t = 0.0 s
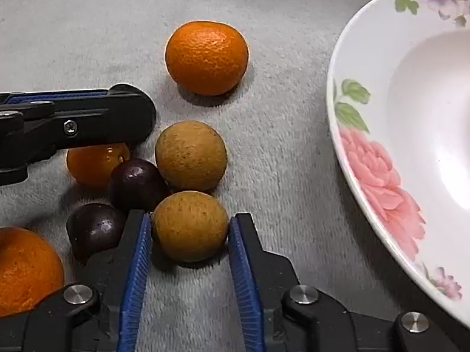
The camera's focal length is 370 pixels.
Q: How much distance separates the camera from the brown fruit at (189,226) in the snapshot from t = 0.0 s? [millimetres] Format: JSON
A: {"estimate_mm": 116}
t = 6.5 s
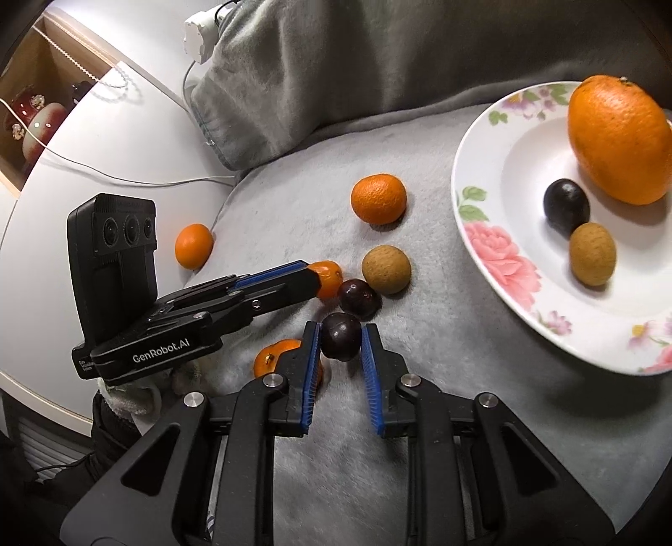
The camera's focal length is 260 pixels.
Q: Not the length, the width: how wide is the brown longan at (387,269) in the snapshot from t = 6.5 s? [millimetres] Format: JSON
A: {"estimate_mm": 26}
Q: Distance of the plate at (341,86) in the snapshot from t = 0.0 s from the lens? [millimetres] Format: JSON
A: {"estimate_mm": 124}
